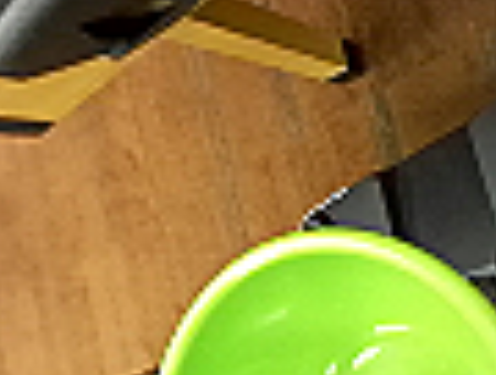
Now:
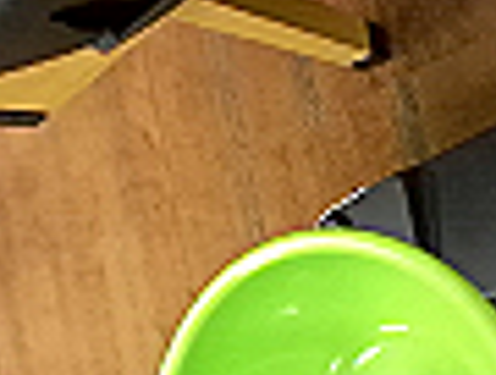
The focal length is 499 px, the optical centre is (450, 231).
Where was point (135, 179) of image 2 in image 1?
[119, 198]
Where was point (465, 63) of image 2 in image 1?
[434, 75]
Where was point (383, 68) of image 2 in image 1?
[358, 83]
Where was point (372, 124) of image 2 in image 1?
[349, 133]
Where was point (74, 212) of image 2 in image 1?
[56, 234]
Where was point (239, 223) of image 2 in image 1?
[223, 235]
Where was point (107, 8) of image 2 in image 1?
[126, 26]
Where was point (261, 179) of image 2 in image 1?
[245, 191]
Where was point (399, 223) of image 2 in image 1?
[378, 218]
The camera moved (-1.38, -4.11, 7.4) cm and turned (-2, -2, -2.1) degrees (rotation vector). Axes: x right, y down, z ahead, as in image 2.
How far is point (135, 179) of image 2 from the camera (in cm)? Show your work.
Match in image 1: (119, 198)
Lens distortion: small
Corrected for the turn = (119, 198) rotated by (2, 2, 2.1) degrees = (144, 170)
Shift in x = 144 - 135 = 9 px, too small to triangulate
Depth ~ 176.9 cm
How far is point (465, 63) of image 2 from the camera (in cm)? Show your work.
Match in image 1: (434, 75)
Lens distortion: small
Corrected for the turn = (434, 75) rotated by (2, 2, 2.1) degrees = (457, 56)
Shift in x = 457 - 465 = -8 px, too small to triangulate
Depth ~ 97.8 cm
